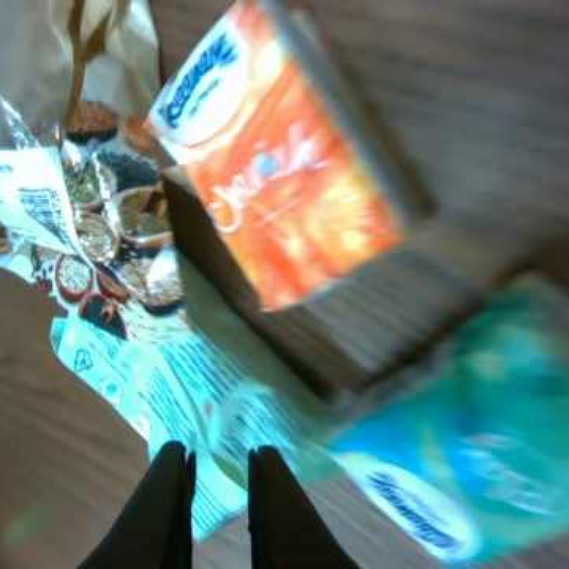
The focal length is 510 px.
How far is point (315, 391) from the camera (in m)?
0.180
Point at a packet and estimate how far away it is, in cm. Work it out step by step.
Position in the image: (258, 124)
Edges: (202, 39), (351, 271)
Span in the image = sqrt((351 - 202)^2 + (271 - 39)^2) = 276 px
Physical span ≈ 7.2 cm
Depth = focal length * physical span / span in the image = 510 * 7.2 / 276 = 13.3 cm
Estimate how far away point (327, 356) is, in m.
0.174
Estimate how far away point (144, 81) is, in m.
0.163
